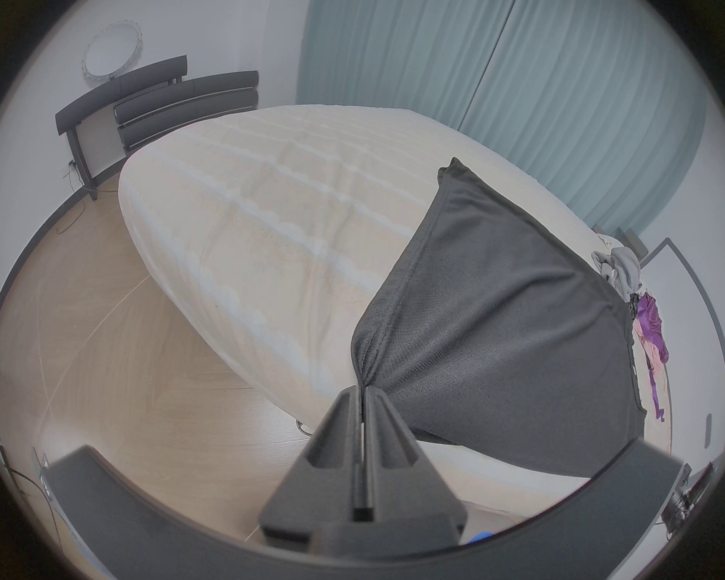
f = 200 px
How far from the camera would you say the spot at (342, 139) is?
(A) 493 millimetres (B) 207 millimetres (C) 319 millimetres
(C) 319 millimetres
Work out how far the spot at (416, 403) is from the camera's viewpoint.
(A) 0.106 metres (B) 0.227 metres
(A) 0.106 metres
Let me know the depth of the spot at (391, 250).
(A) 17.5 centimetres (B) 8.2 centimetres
(A) 17.5 centimetres
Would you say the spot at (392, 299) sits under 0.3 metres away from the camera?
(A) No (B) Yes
(B) Yes
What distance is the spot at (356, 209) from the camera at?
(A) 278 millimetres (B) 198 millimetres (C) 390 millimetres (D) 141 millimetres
(B) 198 millimetres
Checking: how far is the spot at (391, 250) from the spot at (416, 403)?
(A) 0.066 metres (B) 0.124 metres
(B) 0.124 metres
